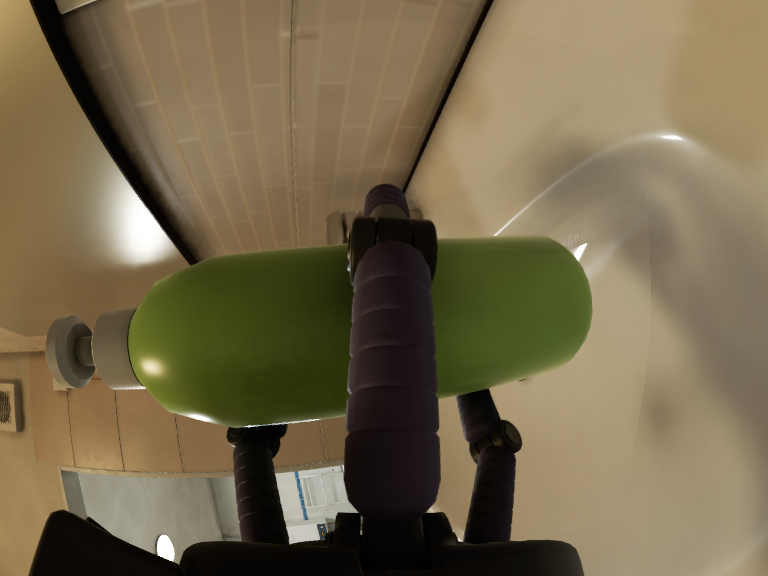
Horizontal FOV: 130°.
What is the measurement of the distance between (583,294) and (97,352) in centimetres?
15.4

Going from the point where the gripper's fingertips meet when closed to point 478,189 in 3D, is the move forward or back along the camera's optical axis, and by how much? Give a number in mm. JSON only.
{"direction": "forward", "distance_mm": 127}

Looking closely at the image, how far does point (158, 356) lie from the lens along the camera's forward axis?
0.238 ft

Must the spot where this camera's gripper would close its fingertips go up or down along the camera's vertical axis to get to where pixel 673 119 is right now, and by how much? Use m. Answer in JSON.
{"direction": "up", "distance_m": 0.081}

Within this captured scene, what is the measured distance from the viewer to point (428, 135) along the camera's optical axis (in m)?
0.33

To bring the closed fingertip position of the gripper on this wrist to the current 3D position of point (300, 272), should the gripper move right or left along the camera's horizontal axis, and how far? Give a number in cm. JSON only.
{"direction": "left", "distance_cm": 1.9}

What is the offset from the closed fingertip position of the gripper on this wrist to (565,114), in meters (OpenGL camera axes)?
(0.102, 0.107, -0.022)

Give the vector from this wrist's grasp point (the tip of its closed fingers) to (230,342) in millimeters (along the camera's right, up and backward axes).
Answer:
(-34, -1, 57)

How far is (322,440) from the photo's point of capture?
103.1 cm

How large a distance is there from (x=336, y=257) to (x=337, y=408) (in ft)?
0.13

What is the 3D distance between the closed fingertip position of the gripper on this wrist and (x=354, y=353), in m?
0.08

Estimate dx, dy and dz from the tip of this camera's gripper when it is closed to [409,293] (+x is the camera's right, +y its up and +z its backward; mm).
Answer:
(6, 11, 78)

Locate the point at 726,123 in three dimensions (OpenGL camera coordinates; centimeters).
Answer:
(12.6, 6.0, -6.8)

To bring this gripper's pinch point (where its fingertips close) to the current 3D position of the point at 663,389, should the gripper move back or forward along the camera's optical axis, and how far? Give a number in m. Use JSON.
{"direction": "forward", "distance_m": 0.038}

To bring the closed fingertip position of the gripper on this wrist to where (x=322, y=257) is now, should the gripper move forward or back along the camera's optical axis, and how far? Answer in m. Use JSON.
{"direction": "back", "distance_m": 0.040}

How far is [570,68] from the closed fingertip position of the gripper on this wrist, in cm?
16.7

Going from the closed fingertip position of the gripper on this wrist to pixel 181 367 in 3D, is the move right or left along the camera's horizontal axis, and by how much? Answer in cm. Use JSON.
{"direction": "left", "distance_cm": 4.8}

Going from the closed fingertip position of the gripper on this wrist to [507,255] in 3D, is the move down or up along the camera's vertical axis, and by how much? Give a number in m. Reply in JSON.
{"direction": "up", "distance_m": 0.022}

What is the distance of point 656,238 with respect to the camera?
16.2 cm
